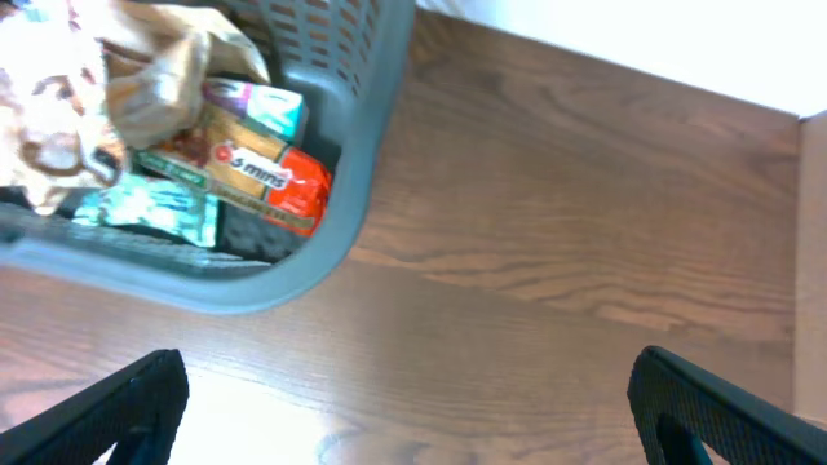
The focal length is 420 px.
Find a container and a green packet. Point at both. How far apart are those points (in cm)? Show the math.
Container: pixel (334, 40), depth ≈ 42.3 cm
Green packet: pixel (147, 202), depth ≈ 41.2 cm
Offset in the image plane ≈ 24.5 cm
Depth offset = 42.3 - 41.2 = 1.1 cm
Total distance = sqrt(offset in the image plane^2 + depth offset^2) = sqrt(24.5^2 + 1.1^2) = 24.5 cm
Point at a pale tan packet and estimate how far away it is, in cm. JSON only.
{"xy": [173, 44], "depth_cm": 37.8}
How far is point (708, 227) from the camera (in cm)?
55.4
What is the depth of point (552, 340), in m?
0.503
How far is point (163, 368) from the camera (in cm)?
8.6
